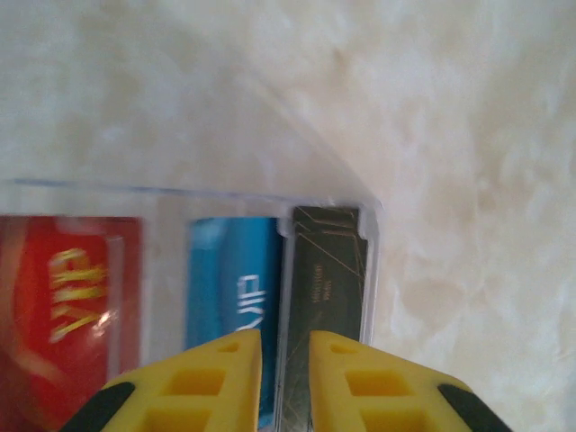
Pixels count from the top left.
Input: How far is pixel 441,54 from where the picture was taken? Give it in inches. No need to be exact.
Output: 6
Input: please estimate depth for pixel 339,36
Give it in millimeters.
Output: 165
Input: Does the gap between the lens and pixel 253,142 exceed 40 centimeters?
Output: no
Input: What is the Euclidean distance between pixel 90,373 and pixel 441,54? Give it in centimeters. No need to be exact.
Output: 18
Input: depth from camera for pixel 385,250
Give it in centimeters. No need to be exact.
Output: 16
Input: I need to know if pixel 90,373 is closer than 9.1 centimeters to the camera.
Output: no
